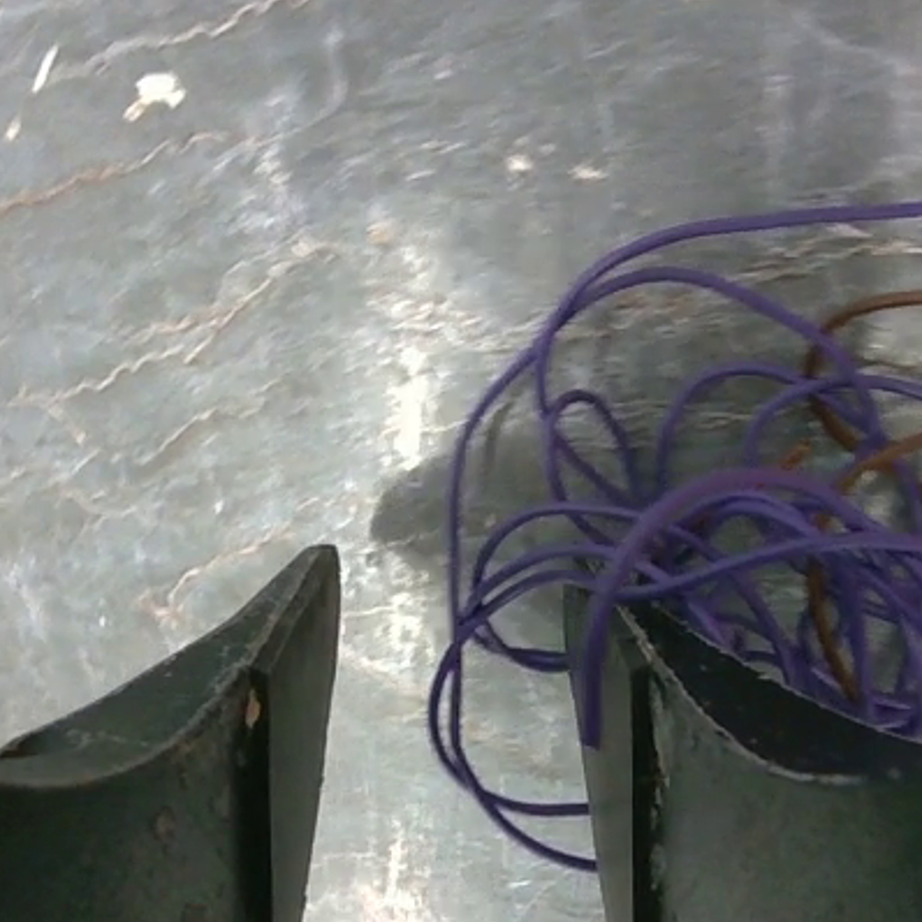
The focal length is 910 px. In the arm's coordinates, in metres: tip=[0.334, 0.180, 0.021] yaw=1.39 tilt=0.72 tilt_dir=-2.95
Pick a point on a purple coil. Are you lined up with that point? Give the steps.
Purple coil: at (642, 545)
Where the gripper would land if lowered straight down: (464, 553)
Error right in the image ≈ 0.032 m
Error up in the image ≈ 0.009 m
Image right, in the arm's axes = (cos(yaw), sin(yaw)) = (cos(1.39), sin(1.39)) = (0.180, 0.984)
Image up, in the arm's axes = (-sin(yaw), cos(yaw)) = (-0.984, 0.180)
Move = error right · image right + error up · image up = 0.032 · (0.180, 0.984) + 0.009 · (-0.984, 0.180) = (-0.003, 0.033) m
New position = tip + move = (0.334, 0.180) + (-0.003, 0.033) = (0.331, 0.213) m
Distance to move = √((-0.003)² + 0.033²) = 0.033 m
Lined up (within 0.02 m)? 0.033 ≥ 0.02, so no
